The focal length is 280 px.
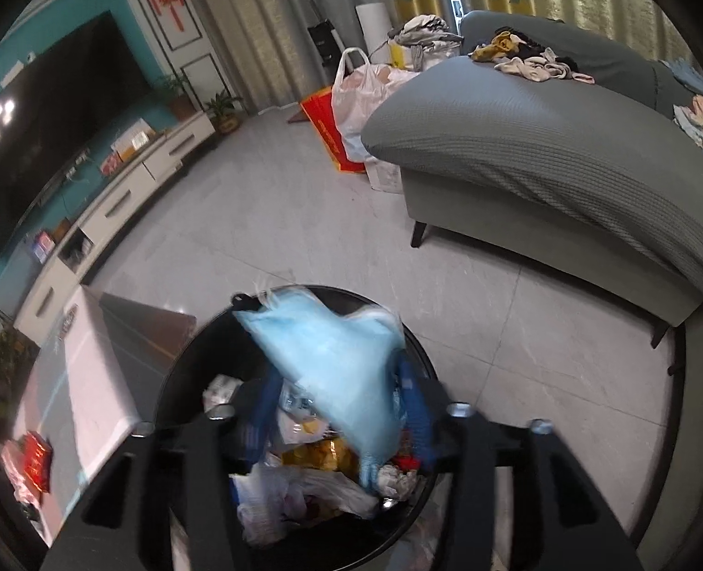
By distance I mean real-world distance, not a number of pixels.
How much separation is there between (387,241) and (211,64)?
2.331m

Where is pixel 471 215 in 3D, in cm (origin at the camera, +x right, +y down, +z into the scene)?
(25.7, -14.9, 55.2)

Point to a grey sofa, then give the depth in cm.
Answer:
[554, 140], 29.7 cm

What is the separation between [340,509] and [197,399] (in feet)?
0.534

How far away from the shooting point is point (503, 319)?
1.913 feet

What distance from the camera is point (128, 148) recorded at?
138.4 centimetres

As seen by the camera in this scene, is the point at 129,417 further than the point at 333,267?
No

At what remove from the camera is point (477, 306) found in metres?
0.619

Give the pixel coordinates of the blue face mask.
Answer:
(338, 369)

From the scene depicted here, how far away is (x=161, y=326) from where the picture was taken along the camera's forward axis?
0.592 meters

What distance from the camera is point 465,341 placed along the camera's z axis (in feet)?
1.908

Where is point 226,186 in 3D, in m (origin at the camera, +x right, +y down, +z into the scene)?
(-0.654, -0.522, 1.327)

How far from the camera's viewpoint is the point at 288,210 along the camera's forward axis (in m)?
1.025

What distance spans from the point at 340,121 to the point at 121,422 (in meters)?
0.886

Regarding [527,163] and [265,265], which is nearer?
[527,163]

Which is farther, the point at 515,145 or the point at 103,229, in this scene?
the point at 103,229

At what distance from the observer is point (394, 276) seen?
0.727 meters

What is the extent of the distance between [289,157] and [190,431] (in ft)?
4.817

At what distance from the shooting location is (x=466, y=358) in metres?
0.559
